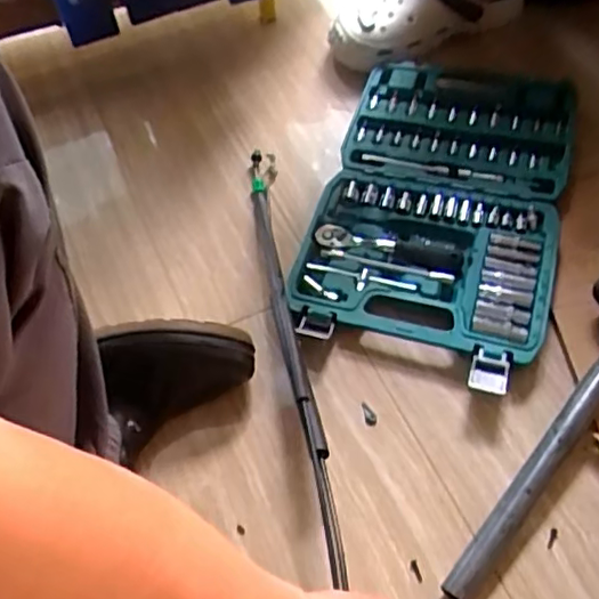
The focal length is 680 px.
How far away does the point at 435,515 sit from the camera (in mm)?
580

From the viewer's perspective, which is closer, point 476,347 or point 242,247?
point 476,347

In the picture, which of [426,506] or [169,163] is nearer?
[426,506]

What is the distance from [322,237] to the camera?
2.400 feet

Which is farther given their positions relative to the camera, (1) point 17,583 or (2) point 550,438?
(2) point 550,438

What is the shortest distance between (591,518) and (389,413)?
0.626 feet

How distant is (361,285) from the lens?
69.0cm

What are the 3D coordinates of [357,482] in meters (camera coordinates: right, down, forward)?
(0.051, 0.161, 0.601)

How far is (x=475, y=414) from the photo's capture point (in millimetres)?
629

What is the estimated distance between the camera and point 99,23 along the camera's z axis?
2.464 ft

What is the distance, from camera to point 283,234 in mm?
752

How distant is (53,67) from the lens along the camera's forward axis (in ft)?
3.21

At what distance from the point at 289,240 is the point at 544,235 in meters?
0.27

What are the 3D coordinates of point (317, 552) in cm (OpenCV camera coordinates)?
(1.5, 20.7, 55.8)

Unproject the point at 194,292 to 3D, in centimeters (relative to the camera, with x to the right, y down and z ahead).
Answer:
(-11.1, -0.7, 72.0)

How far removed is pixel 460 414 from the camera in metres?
0.63

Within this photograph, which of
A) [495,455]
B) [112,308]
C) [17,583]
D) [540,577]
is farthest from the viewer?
[112,308]

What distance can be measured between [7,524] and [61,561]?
0.083ft

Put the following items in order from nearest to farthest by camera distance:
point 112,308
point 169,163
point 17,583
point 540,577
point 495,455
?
point 17,583 < point 540,577 < point 495,455 < point 112,308 < point 169,163

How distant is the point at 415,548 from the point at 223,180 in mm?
469

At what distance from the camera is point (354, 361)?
0.67 metres

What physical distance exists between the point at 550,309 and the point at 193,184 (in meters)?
0.43

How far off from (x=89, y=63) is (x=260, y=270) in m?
0.50
